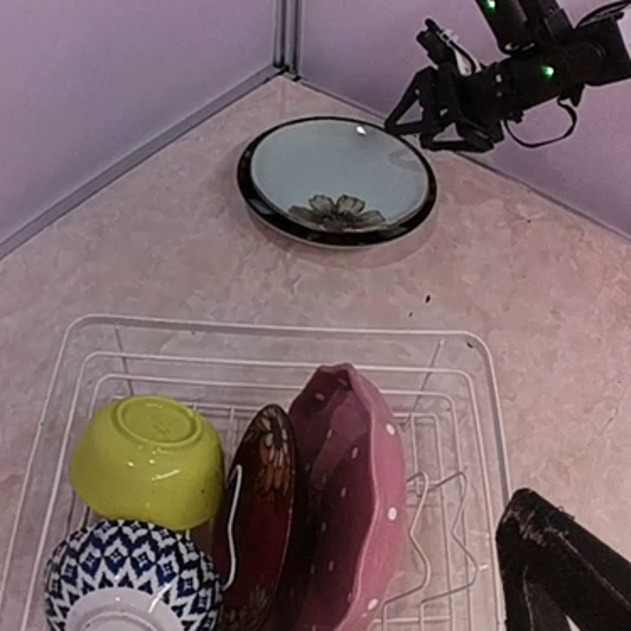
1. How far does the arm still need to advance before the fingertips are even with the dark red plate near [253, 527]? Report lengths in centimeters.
16.1 centimeters.
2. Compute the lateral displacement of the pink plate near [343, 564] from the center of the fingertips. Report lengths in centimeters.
Right: 5.1 centimeters.
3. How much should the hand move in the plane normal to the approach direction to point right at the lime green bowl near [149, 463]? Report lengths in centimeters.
Left: 5.4 centimeters, down: 19.0 centimeters.
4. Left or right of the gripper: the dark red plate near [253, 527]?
Right.
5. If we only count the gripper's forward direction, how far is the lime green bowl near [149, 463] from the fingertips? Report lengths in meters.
0.192 meters.
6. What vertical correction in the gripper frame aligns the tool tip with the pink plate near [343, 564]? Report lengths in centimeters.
Down: 16.5 centimeters.
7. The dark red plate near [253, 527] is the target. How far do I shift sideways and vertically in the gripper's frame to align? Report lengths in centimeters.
Right: 1.1 centimeters, down: 21.5 centimeters.
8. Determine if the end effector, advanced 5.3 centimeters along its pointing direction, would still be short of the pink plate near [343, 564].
Yes.
